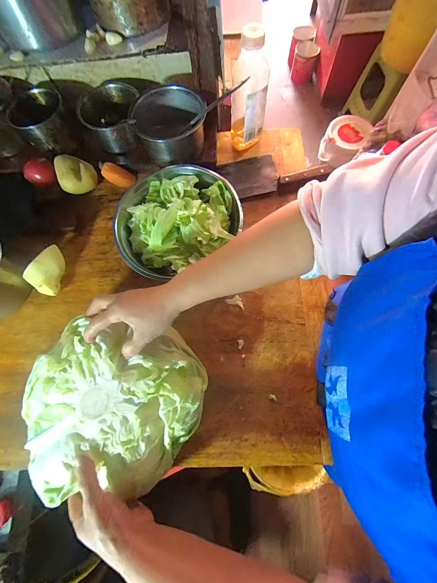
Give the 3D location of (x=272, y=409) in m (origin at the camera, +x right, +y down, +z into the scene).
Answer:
(0.091, 0.199, 0.435)

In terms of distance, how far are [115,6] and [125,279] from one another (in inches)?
16.08

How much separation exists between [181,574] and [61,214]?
62.1 centimetres

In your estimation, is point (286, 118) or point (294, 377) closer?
point (294, 377)

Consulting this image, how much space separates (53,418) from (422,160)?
19.48 inches

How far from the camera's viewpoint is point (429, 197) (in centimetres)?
19.6

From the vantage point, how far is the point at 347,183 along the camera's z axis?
243 mm

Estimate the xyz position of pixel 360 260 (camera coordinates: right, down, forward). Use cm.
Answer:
(15.2, -3.3, 27.5)

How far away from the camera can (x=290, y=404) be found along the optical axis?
43.6 cm

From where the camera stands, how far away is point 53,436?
0.350 meters

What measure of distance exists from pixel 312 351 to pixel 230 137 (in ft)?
1.676

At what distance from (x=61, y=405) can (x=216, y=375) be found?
0.235 metres

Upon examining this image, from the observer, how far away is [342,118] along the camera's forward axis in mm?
1334

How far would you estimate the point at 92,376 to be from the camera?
0.363 m

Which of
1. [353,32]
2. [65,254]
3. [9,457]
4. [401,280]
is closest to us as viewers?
[401,280]

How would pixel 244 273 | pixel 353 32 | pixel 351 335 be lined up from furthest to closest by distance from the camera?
pixel 353 32, pixel 244 273, pixel 351 335

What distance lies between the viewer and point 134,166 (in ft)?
1.937

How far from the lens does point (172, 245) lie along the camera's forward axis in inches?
18.26

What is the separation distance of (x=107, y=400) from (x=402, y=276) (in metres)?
0.370

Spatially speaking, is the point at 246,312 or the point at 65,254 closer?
the point at 246,312

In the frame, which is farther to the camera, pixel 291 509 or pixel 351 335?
pixel 291 509

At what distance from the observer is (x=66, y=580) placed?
1.476ft

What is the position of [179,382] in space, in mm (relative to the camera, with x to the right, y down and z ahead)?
(-58, 132, 377)
